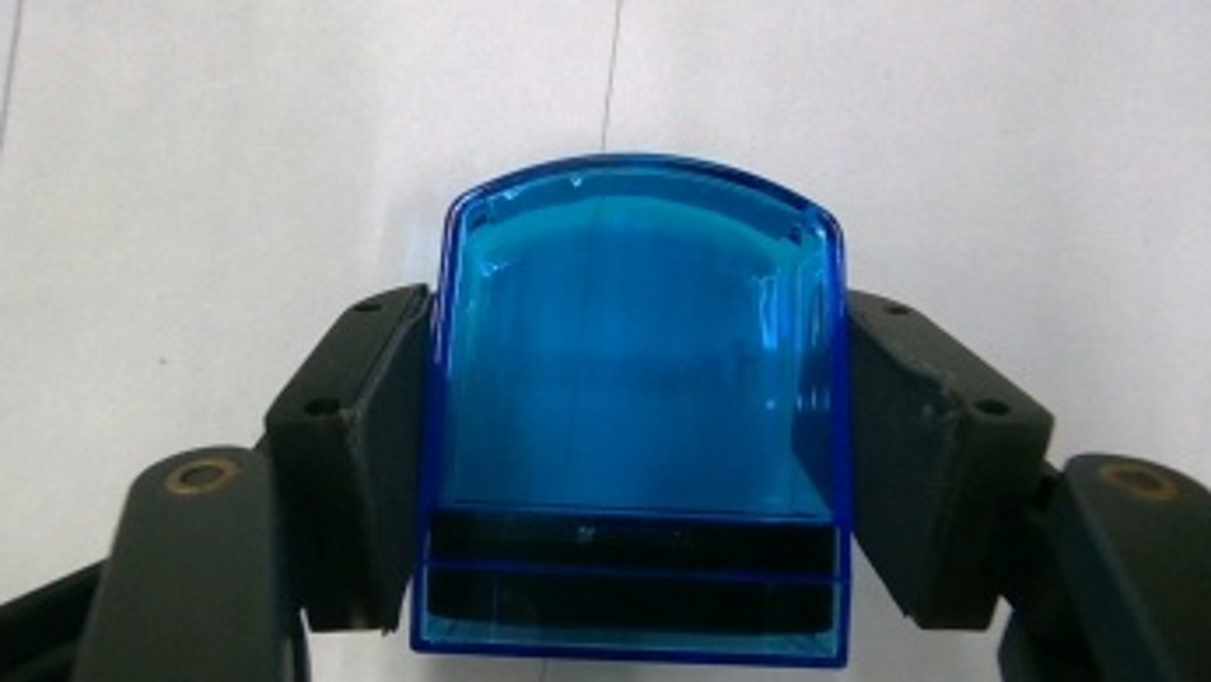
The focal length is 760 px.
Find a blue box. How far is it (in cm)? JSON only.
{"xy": [638, 477], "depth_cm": 8.8}
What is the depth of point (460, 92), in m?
0.118
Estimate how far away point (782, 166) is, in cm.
11.6
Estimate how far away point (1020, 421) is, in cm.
7.3
